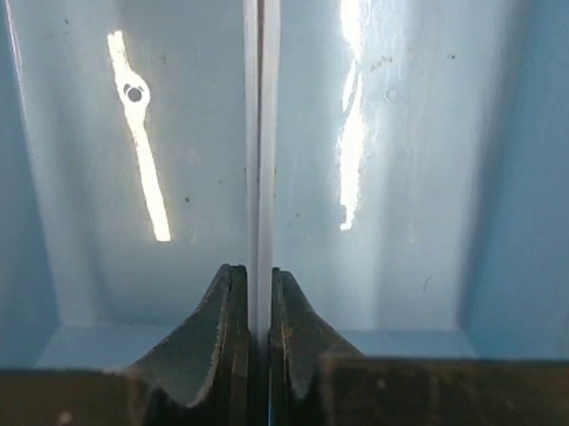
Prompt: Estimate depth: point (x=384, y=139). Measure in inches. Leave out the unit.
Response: 5.9

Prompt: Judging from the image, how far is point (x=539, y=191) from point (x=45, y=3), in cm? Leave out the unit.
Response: 13.4

